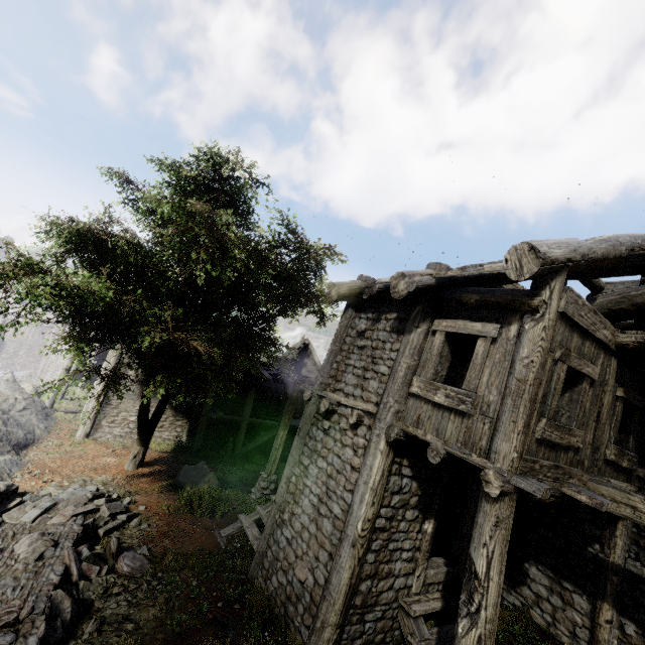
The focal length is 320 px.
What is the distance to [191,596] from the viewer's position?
6.99 meters

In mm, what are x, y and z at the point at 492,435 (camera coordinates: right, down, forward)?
(2518, 1681, 4781)

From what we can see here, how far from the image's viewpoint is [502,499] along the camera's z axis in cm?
434

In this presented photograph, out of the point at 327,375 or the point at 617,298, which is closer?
the point at 617,298

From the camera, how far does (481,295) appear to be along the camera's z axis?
18.8ft

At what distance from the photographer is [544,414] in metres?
4.93

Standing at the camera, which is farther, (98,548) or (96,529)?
(96,529)

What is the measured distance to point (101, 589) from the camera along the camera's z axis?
6.91 metres

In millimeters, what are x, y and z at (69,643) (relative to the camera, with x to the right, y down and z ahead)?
(-4430, 5610, 5637)

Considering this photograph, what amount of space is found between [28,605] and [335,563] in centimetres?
532

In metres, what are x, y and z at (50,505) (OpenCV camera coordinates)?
(-7.72, 5.20, 9.17)

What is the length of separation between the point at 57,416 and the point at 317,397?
19424 mm

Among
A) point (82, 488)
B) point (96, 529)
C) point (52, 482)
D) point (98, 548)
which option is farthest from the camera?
point (52, 482)

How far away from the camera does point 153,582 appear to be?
7258 millimetres

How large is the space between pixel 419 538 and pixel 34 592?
7.36 m

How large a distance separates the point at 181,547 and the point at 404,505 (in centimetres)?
648

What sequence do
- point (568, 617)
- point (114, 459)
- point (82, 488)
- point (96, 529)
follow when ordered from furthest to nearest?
point (114, 459), point (82, 488), point (96, 529), point (568, 617)

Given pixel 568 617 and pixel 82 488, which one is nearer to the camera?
pixel 568 617

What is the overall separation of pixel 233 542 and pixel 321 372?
5619 mm

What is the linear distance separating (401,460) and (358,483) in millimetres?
986

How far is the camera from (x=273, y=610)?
680cm

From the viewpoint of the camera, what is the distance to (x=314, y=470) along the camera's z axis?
7441 mm

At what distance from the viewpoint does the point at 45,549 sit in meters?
7.03
